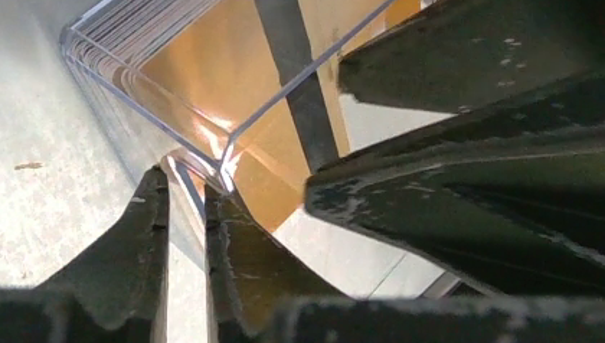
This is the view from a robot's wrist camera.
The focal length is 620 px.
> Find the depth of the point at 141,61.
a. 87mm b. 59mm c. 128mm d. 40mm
c
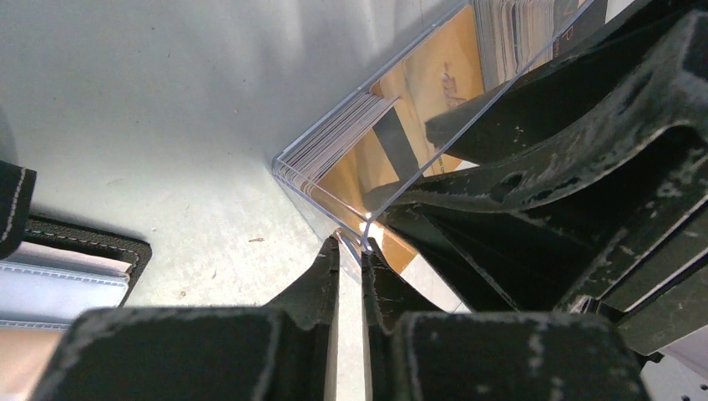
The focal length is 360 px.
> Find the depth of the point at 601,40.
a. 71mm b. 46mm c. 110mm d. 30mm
c
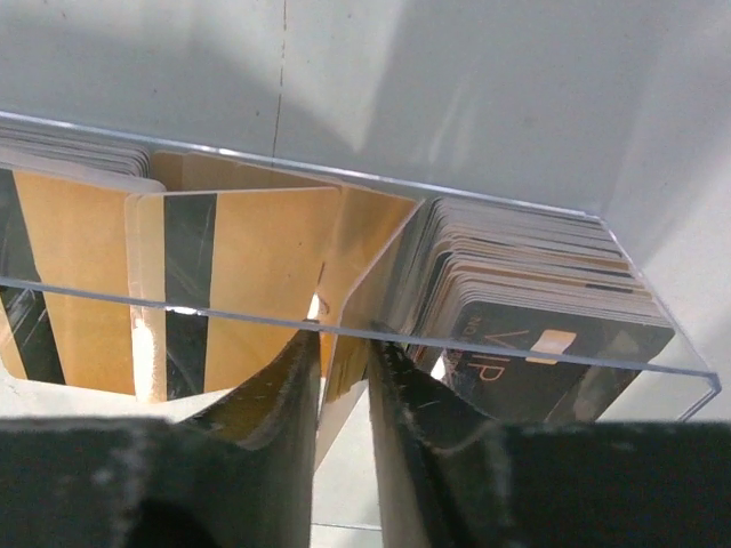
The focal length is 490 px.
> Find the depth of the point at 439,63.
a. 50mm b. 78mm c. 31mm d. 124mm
d
